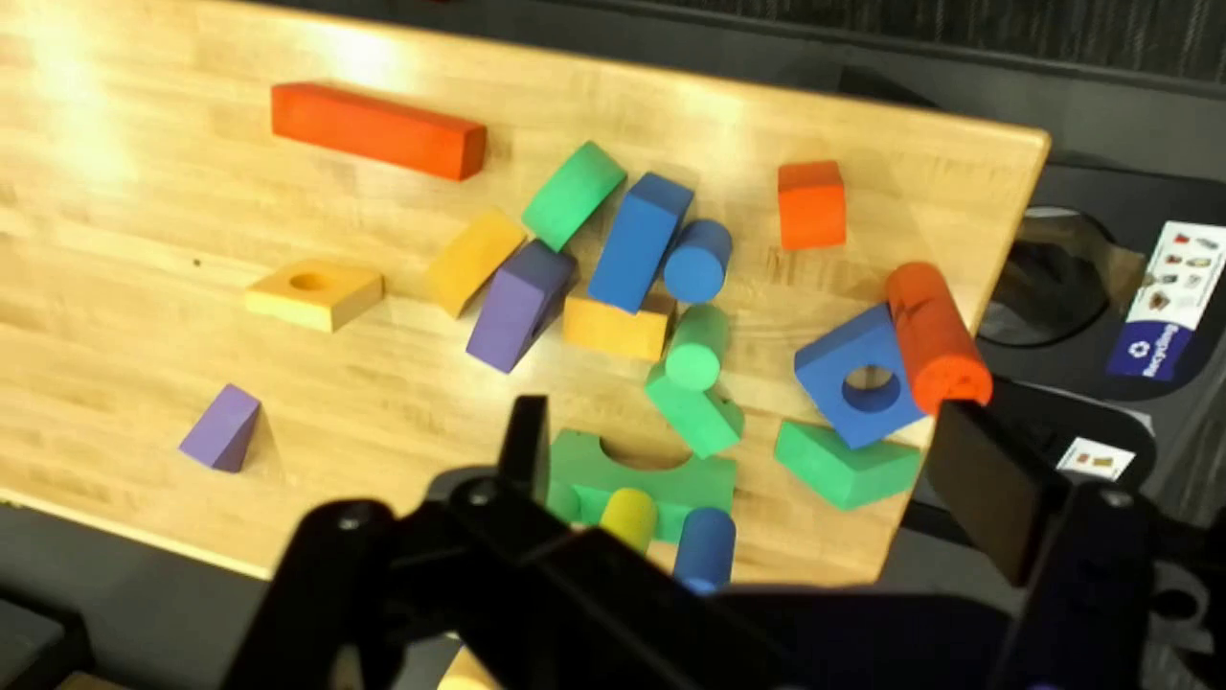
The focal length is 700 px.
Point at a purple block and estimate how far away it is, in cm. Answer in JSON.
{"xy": [516, 309], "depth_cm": 47.9}
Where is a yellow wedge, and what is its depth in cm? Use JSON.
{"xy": [476, 261], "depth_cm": 52.2}
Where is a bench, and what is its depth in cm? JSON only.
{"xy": [354, 402], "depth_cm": 64.4}
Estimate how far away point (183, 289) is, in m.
0.640
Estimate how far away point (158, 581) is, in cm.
247.3
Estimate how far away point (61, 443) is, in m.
0.771
